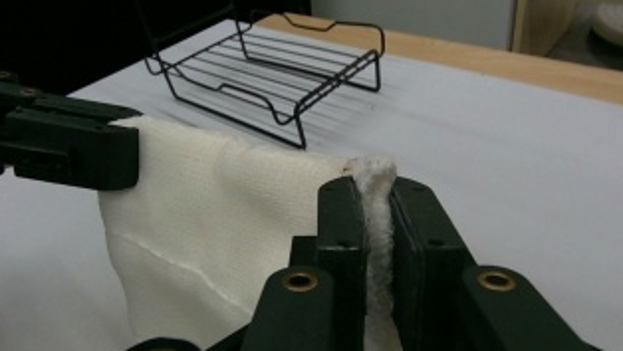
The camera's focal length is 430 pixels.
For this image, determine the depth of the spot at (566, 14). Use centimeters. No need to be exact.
167 centimeters.
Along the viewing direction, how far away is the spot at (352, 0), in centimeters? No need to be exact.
172 centimeters.
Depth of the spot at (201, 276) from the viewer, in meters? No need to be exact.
0.15 meters.
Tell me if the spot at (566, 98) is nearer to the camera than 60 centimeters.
Yep.
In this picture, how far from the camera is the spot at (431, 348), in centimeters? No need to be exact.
8 centimeters.
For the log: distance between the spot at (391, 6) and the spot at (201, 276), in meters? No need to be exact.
1.65 meters.
